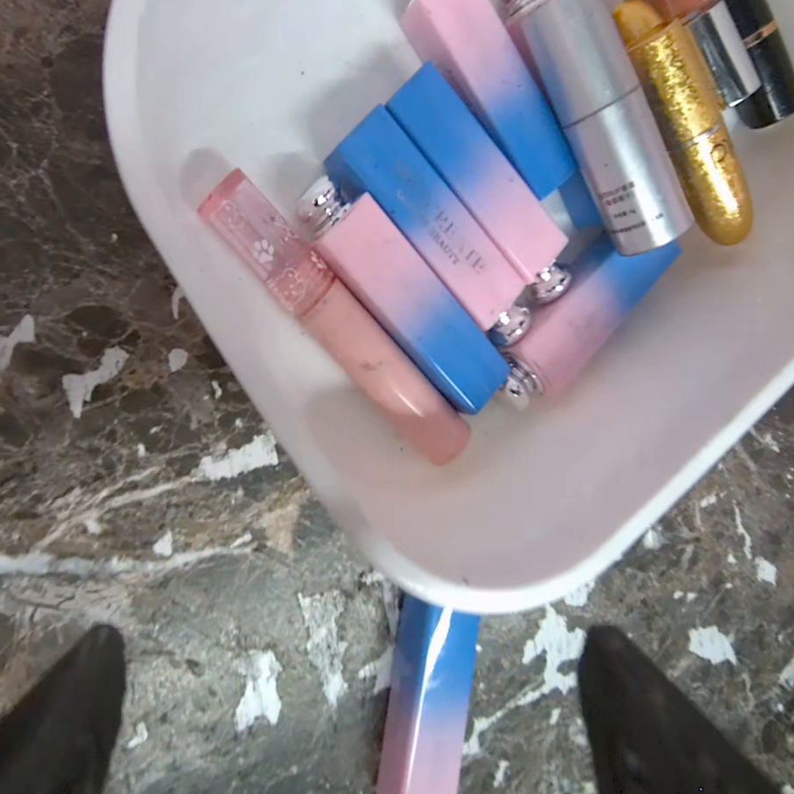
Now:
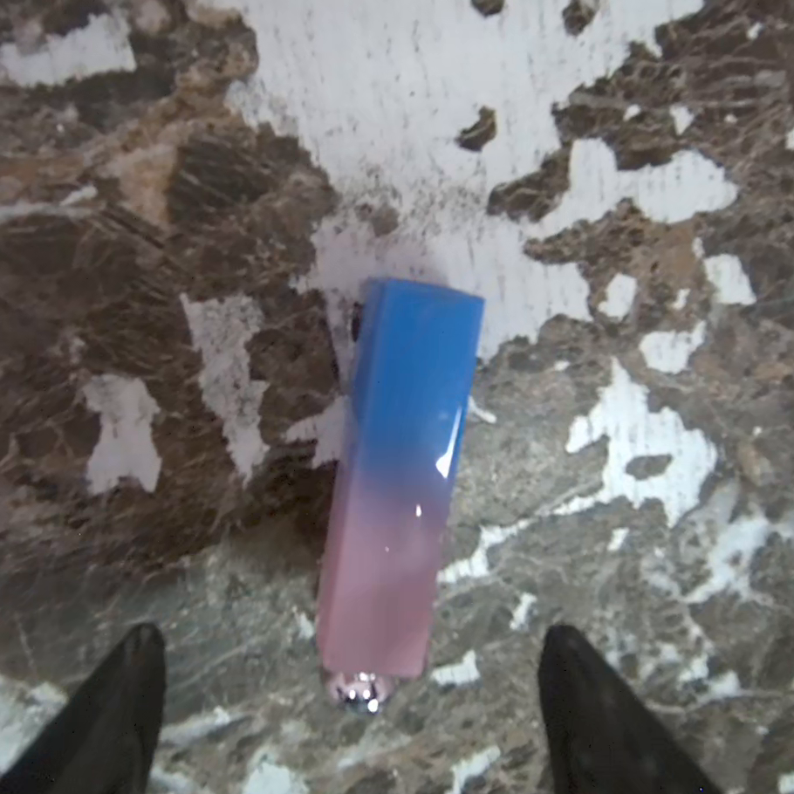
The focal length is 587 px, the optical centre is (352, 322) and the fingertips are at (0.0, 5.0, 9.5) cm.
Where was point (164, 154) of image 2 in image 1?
[292, 510]
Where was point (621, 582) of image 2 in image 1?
[558, 744]
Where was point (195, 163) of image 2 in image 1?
[309, 513]
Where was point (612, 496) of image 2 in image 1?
[550, 688]
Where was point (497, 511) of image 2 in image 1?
[483, 707]
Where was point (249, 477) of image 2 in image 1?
[335, 706]
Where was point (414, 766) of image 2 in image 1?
out of view
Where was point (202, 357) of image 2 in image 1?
[309, 631]
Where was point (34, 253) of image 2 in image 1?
[212, 578]
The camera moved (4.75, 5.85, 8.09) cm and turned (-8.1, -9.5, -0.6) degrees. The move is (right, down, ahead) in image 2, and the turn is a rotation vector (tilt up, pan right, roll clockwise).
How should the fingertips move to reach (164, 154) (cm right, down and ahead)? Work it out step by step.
In image 1: (292, 510)
Lens distortion: small, but non-square pixels can throw off triangulation
Depth by eye ~ 11.1 cm
Right of the camera ~ -3.5 cm
Down from the camera ~ -3.0 cm
Offset = (right, down, depth) - fingertips = (-3.5, -3.0, 11.1) - (0.0, 5.0, 9.5) = (-3.5, -8.0, 1.6) cm
If I closed now, would that point be between the fingertips? no
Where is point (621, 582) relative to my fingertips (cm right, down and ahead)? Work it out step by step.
In image 1: (558, 744)
Lens distortion: small, but non-square pixels can throw off triangulation
Depth by eye ~ 13.7 cm
Right of the camera ~ 6.3 cm
Down from the camera ~ 5.7 cm
Offset = (right, down, depth) - fingertips = (6.3, 5.7, 13.7) - (0.0, 5.0, 9.5) = (6.3, 0.7, 4.2) cm
If I closed now, would that point be between the fingertips? no
